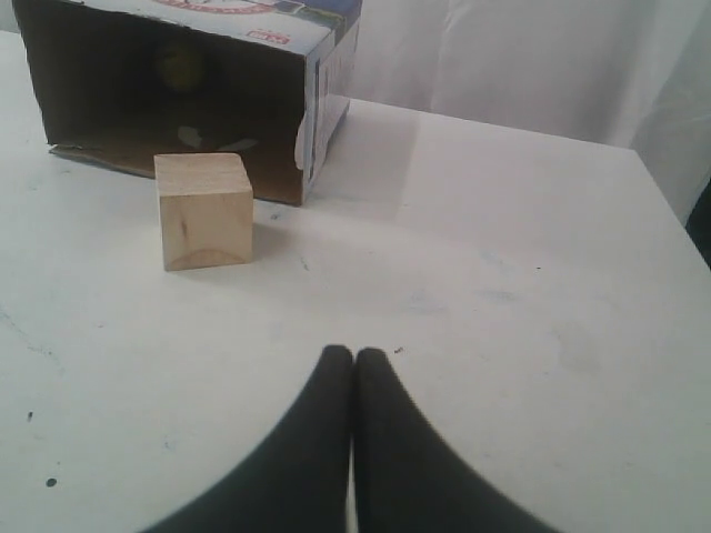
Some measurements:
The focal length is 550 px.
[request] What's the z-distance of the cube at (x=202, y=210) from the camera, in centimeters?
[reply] ~36.5 centimeters.
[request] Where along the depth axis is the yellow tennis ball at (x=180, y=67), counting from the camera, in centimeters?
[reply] ~61.0 centimeters.
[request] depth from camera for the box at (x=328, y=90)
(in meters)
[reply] ~0.497 meters.
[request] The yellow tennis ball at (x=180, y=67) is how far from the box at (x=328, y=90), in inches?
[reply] ~8.3 inches.
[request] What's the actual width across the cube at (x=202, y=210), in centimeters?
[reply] ~6.0 centimeters.
